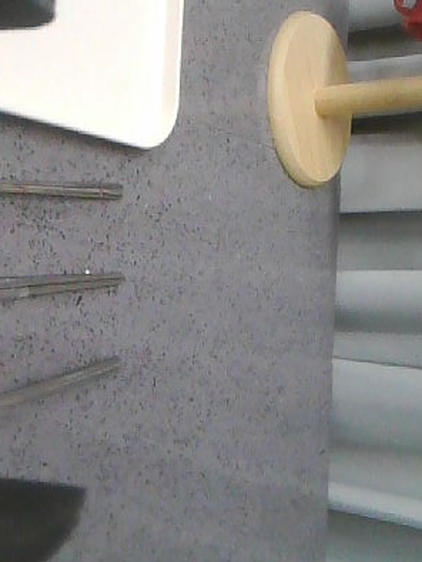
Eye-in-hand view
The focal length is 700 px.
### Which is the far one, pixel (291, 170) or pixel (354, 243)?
Pixel (354, 243)

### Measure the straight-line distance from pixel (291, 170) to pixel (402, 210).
Approx. 13.3 centimetres

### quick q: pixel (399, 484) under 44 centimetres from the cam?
Nope

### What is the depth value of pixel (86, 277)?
Approx. 39.6 centimetres

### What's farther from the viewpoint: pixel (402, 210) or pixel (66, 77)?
Pixel (402, 210)

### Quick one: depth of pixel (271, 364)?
Approx. 58.5 centimetres

